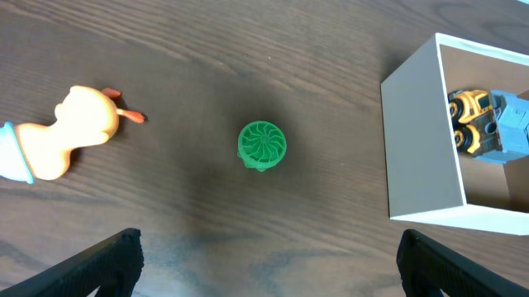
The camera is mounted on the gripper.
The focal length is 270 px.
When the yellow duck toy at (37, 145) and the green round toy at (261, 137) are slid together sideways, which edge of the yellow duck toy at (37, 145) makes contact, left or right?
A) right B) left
A
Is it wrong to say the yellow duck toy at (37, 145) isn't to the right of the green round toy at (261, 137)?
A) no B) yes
A
